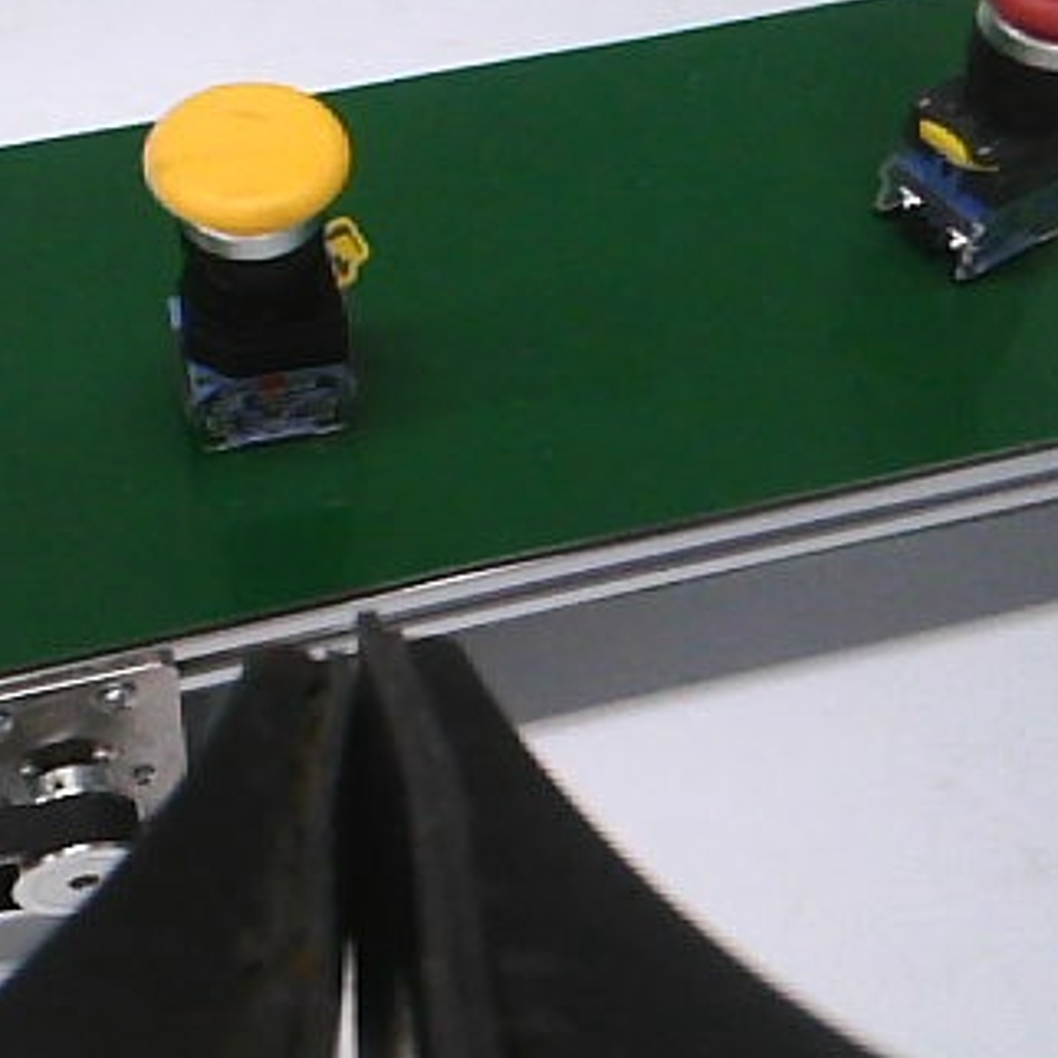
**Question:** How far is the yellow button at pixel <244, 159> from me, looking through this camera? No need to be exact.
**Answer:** Estimated at 0.29 m.

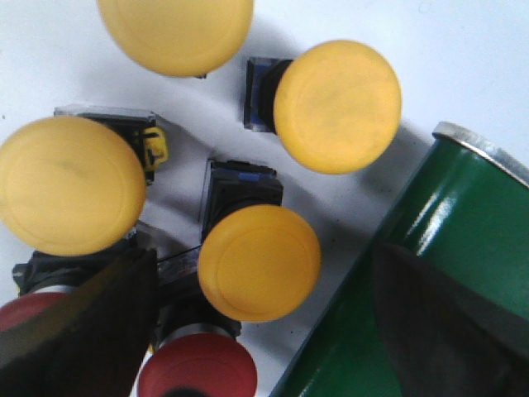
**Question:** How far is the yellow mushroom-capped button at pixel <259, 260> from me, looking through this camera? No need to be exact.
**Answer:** Estimated at 0.12 m.

